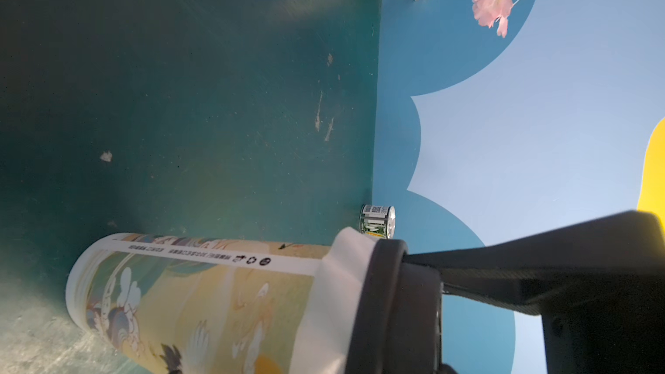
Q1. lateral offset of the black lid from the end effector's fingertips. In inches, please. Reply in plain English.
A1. For the black lid: 0.8 in right.

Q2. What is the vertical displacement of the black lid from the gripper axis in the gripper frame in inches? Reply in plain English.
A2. Shift 0.8 in up to line up.

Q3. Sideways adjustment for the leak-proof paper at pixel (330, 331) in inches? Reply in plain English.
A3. Best guess: 0.2 in right.

